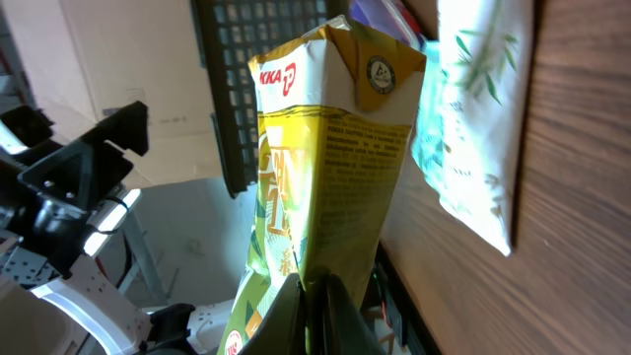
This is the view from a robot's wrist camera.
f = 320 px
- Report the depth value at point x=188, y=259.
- Estimated at 131.7 in.
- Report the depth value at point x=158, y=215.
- Estimated at 123.1 in.
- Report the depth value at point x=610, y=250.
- Estimated at 6.4 in.
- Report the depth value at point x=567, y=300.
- Estimated at 7.7 in.
